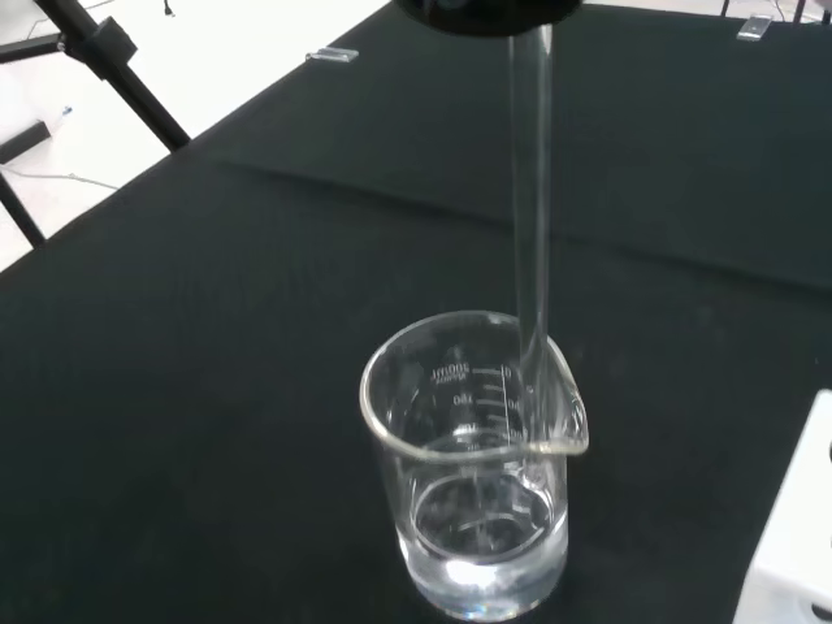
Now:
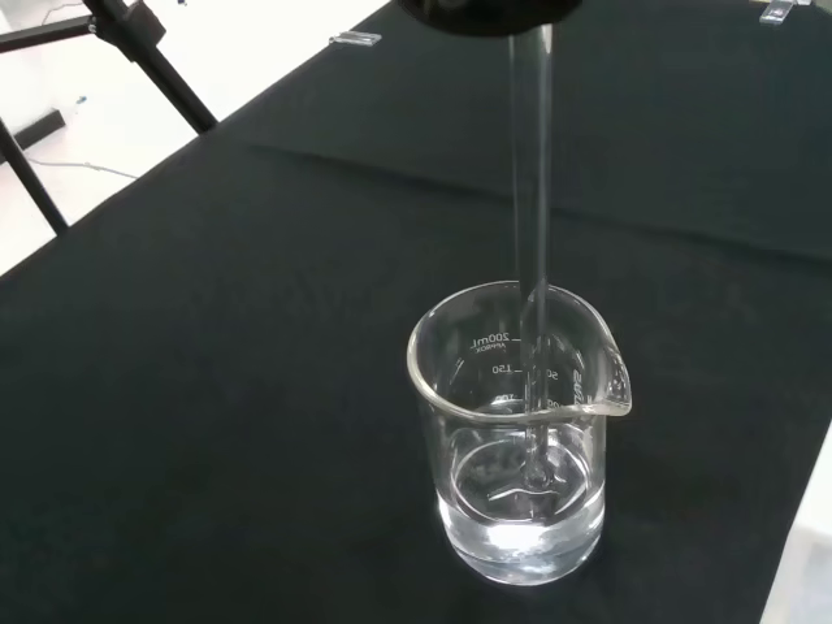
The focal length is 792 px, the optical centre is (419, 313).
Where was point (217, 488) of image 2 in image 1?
[176, 520]
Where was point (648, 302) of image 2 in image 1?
[617, 325]
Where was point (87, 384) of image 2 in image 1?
[48, 411]
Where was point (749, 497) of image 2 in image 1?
[715, 527]
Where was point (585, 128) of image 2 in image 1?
[558, 146]
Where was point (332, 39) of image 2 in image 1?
[308, 55]
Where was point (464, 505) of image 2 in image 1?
[421, 540]
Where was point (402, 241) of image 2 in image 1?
[372, 262]
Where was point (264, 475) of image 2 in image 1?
[224, 506]
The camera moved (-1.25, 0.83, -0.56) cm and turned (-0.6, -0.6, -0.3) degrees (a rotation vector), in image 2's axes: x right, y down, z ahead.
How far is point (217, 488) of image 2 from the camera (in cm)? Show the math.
Match in image 1: (176, 520)
Lens distortion: small
Corrected for the turn = (176, 520) rotated by (0.6, 0.6, 0.3) degrees = (185, 509)
Shift in x = 185 − 217 = -32 px
Pixels from centre = 185 − 419 = -234 px
Depth = (focal length × move right − pixels from centre × move ahead) / shift = (792 × (-1.25) − (-234) × (-0.56)) / (-32) = (-990 − 131.04) / (-32) = -1121.04 / (-32) = 35.0 cm
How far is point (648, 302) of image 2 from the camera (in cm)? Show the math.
Match in image 1: (617, 325)
Lens distortion: small
Corrected for the turn = (617, 325) rotated by (0.6, 0.6, 0.3) degrees = (626, 318)
Shift in x = 626 − 648 = -22 px
Pixels from centre = 626 − 419 = 207 px
Depth = (focal length × move right − pixels from centre × move ahead) / shift = (792 × (-1.25) − 207 × (-0.56)) / (-22) = (-990 − (-115.92)) / (-22) = -874.08 / (-22) = 39.7 cm
